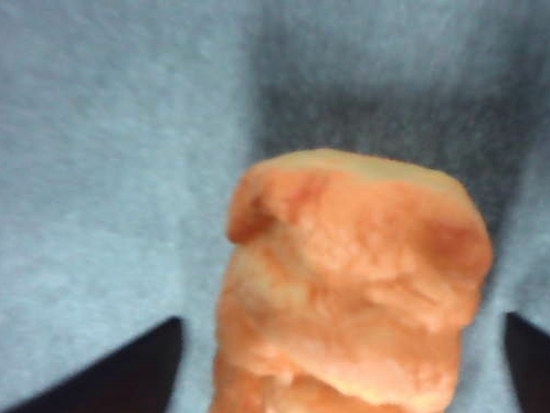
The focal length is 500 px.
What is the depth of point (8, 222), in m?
0.155
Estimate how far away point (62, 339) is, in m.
0.165
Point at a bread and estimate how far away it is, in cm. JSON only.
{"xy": [350, 334], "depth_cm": 8.7}
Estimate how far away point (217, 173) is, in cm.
13.7
